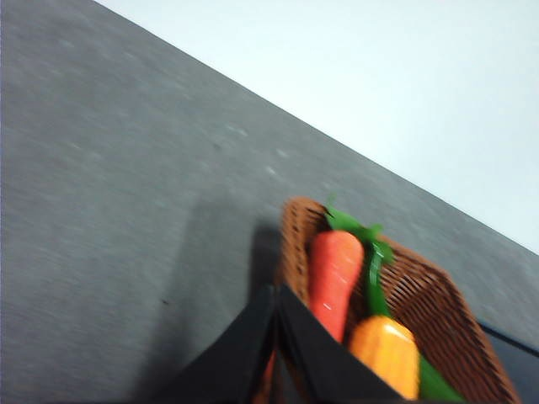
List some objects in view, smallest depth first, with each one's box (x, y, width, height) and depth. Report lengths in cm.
1. orange toy vegetable: [350, 316, 69, 84], 25.6 cm
2. orange toy vegetable: [309, 231, 55, 112], 29.5 cm
3. brown wicker basket: [275, 197, 245, 206], 37.8 cm

